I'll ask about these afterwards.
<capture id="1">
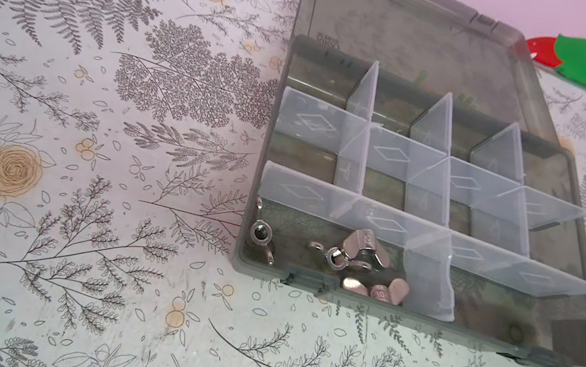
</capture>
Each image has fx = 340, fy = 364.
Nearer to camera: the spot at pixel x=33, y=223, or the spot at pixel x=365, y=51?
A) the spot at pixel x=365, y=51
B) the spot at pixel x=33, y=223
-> B) the spot at pixel x=33, y=223
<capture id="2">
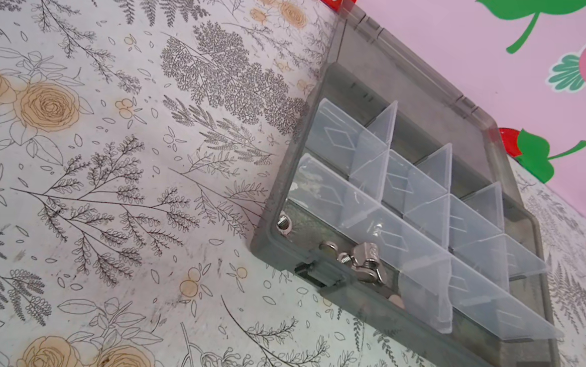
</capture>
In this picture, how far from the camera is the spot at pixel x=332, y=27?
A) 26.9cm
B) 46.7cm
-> B) 46.7cm
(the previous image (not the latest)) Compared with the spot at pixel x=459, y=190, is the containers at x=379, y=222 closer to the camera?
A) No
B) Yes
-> B) Yes
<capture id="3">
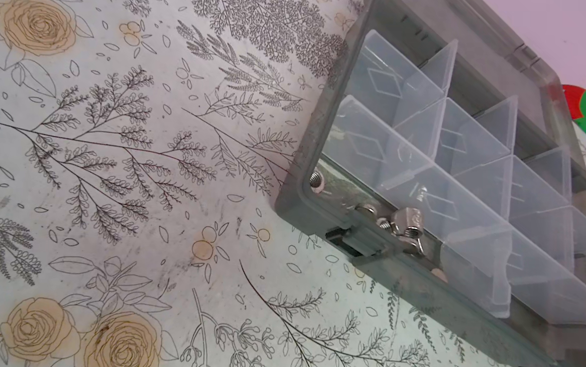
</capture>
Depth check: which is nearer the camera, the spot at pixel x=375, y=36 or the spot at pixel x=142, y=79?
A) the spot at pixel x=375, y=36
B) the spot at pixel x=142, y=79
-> B) the spot at pixel x=142, y=79
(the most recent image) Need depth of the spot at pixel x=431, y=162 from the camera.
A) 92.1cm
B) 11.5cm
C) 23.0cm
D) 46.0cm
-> C) 23.0cm
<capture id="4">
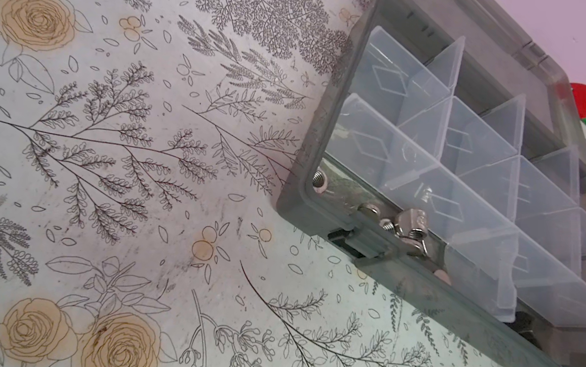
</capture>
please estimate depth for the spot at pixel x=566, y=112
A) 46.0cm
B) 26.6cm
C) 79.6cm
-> A) 46.0cm
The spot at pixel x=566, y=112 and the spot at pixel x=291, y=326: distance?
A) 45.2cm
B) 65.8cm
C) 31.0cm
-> A) 45.2cm
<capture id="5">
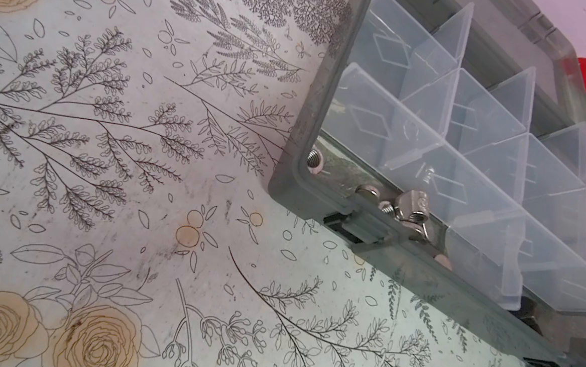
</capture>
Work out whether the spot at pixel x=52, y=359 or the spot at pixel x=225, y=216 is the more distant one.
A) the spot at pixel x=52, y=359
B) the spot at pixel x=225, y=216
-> B) the spot at pixel x=225, y=216
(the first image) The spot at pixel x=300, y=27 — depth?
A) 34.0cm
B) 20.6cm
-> A) 34.0cm
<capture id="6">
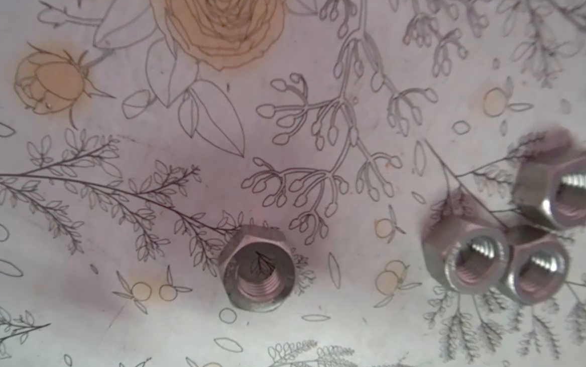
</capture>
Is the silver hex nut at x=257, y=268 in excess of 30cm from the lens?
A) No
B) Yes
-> A) No
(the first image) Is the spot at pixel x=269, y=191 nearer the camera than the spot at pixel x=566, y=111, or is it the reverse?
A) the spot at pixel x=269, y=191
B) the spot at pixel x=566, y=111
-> A) the spot at pixel x=269, y=191
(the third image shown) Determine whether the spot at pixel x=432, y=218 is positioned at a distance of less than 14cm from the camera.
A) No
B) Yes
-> A) No
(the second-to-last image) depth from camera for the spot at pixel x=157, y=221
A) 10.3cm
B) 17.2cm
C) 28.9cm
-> B) 17.2cm
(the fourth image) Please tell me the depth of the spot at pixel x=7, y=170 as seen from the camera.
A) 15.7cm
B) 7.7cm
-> A) 15.7cm
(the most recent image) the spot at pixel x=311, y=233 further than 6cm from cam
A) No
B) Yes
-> B) Yes
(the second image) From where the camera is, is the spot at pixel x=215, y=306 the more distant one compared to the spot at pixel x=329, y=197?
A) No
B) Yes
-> A) No
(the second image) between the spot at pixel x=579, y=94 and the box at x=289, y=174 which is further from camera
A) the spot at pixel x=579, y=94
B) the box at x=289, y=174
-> A) the spot at pixel x=579, y=94
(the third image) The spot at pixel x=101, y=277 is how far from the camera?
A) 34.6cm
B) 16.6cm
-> B) 16.6cm
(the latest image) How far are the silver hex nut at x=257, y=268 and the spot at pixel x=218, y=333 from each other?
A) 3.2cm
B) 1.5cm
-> A) 3.2cm
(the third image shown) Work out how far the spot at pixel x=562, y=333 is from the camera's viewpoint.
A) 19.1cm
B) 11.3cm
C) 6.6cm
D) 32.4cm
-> D) 32.4cm
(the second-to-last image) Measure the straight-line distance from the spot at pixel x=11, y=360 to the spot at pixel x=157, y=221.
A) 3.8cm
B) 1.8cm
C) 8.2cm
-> C) 8.2cm
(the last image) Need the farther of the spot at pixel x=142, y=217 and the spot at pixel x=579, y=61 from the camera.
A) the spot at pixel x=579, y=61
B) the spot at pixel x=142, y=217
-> A) the spot at pixel x=579, y=61
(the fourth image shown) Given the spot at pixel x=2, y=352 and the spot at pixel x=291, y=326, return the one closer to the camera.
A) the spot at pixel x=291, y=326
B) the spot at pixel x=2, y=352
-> B) the spot at pixel x=2, y=352
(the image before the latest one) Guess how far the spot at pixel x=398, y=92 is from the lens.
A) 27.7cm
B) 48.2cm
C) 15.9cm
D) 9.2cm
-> A) 27.7cm
